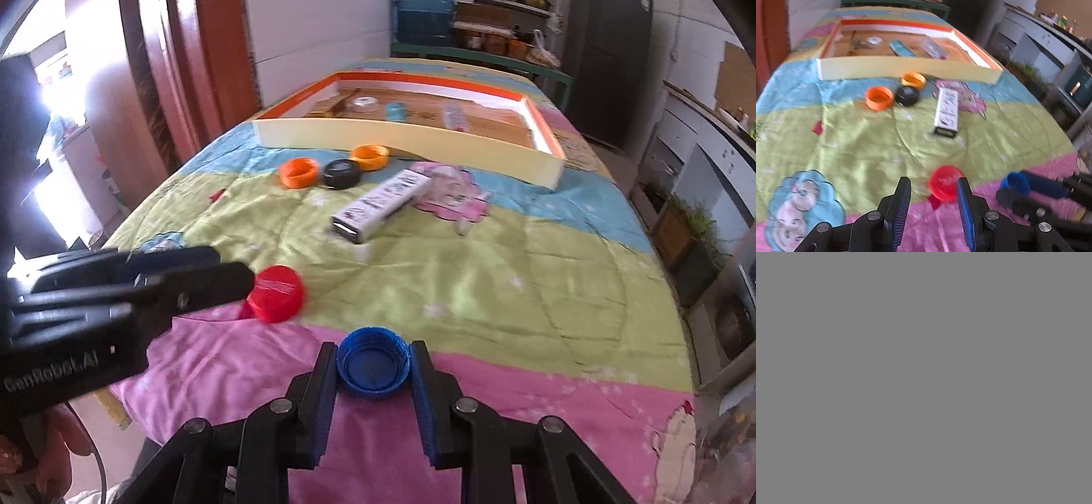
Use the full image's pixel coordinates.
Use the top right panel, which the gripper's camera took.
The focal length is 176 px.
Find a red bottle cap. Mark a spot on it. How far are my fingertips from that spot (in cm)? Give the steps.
Where the fingertips would meet: at (934, 181), depth ≈ 13.1 cm
Red bottle cap: at (945, 187), depth ≈ 13.4 cm
Ahead = object depth − fingertip depth = 13.4 − 13.1 = 0.3 cm
Right of the fingertips ≈ 0.9 cm
Down from the fingertips ≈ 0.5 cm
Total distance = √(ahead² + right² + down²) = √(0.3² + 0.9² + 0.5²) = 1.1 cm
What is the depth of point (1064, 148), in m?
0.242
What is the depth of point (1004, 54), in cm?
153.3
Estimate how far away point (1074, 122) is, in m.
0.990
